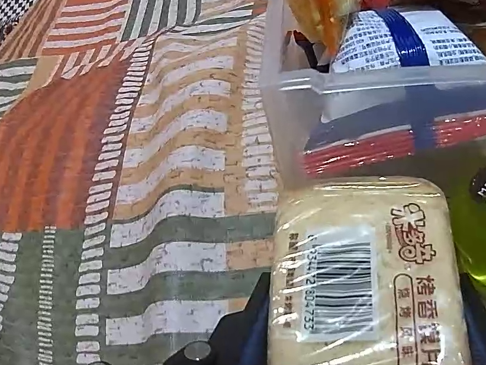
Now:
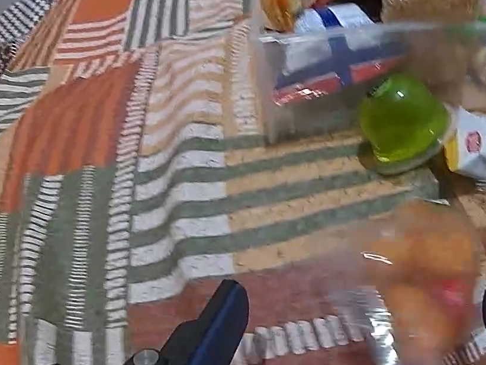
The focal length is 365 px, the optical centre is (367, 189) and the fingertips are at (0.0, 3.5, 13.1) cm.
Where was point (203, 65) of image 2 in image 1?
[202, 82]
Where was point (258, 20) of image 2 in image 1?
[281, 20]
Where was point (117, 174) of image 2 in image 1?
[84, 246]
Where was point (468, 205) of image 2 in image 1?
out of view
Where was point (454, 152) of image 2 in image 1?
out of view
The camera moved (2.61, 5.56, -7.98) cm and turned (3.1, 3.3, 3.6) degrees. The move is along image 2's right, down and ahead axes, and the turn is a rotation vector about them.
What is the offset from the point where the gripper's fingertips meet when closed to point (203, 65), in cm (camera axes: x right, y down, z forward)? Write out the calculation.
Match in image 1: (202, 82)
Lens distortion: too large to triangulate
Depth by eye: about 25.8 cm
Right of the camera: about -13.1 cm
Down from the camera: about -9.9 cm
From the fingertips = (right, down, depth) - fingertips = (-13.1, -9.9, 25.8) - (0.0, 3.5, 13.1) = (-13.1, -13.4, 12.7) cm
Between the fingers? no
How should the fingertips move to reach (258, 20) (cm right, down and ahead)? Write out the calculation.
Match in image 1: (281, 20)
Lens distortion: too large to triangulate
Depth by eye: about 17.9 cm
Right of the camera: about -6.0 cm
Down from the camera: about -9.3 cm
From the fingertips = (right, down, depth) - fingertips = (-6.0, -9.3, 17.9) - (0.0, 3.5, 13.1) = (-6.0, -12.8, 4.8) cm
Between the fingers? no
